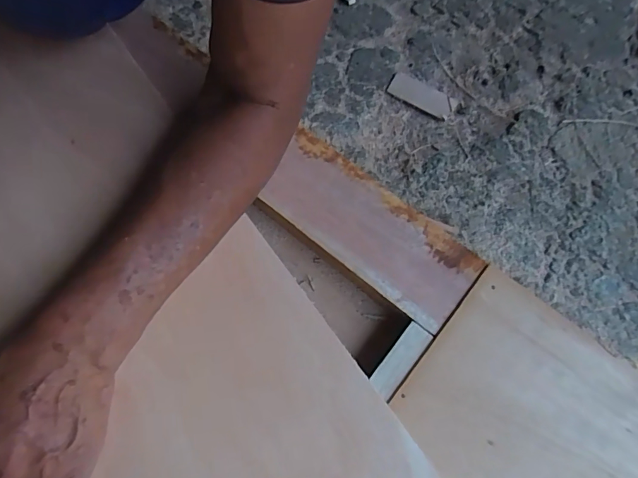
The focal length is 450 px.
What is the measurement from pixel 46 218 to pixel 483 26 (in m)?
0.540

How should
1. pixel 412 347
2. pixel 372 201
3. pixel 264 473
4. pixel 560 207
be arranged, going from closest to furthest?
pixel 264 473 < pixel 412 347 < pixel 372 201 < pixel 560 207

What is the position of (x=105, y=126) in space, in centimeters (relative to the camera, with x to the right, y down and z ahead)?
(-18.9, -10.0, 39.5)

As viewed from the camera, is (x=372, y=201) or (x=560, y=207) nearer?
(x=372, y=201)

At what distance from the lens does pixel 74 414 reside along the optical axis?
290 mm

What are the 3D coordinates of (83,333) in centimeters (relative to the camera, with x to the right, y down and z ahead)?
(-15.1, 6.1, 28.6)

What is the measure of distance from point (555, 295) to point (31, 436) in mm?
472

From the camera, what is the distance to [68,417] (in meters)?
0.287

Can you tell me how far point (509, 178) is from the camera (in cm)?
51.5

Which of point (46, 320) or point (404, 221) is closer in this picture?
point (46, 320)

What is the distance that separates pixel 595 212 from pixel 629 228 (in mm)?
42

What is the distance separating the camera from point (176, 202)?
306 mm

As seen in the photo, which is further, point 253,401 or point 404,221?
point 404,221

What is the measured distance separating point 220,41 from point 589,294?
436 millimetres

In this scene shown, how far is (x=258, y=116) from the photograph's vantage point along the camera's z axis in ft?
1.037

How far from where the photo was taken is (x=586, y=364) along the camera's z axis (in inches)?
14.10

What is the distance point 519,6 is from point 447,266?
0.404 m

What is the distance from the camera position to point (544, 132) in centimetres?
53.1

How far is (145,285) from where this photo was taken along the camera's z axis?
0.995 feet

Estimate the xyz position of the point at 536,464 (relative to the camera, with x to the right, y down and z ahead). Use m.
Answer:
(0.159, 0.165, 0.334)

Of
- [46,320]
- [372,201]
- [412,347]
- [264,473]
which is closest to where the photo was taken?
[46,320]

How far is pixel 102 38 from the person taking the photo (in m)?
0.419

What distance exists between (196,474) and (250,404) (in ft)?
0.193
